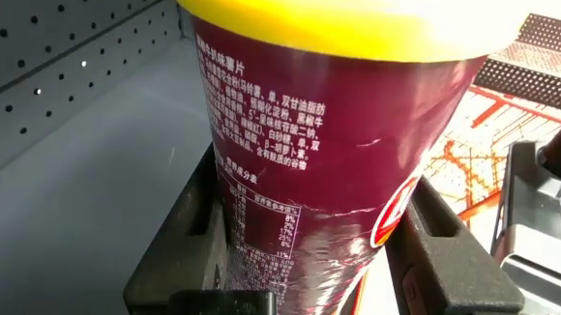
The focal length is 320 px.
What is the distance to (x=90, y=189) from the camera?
0.233 meters

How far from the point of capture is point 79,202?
22.3 cm

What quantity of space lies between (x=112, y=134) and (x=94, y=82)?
69mm

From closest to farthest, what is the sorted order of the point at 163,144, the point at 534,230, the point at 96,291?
the point at 96,291 < the point at 163,144 < the point at 534,230

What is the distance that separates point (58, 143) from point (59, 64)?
68 mm

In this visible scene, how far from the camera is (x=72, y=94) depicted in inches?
11.20

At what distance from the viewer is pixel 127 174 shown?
0.246m

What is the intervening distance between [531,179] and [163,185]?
49.1 centimetres

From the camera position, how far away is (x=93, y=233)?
211 millimetres

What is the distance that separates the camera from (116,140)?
269 millimetres

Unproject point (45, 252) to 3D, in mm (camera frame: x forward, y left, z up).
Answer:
(198, 150, -61)

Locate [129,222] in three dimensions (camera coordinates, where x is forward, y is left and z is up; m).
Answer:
(0.221, 0.107, -0.046)

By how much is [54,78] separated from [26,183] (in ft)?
0.302

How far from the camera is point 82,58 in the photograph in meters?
0.281

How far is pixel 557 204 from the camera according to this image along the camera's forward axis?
42.2cm

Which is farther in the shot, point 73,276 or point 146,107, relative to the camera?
point 146,107

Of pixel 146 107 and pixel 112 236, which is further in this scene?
pixel 146 107

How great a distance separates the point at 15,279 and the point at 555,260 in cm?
50.2

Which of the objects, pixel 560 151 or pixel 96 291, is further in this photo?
pixel 560 151

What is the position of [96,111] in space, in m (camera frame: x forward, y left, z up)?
(0.292, 0.173, 0.043)

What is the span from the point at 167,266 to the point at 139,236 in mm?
165

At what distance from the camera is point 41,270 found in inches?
7.52

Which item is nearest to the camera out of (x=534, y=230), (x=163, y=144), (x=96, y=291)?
(x=96, y=291)
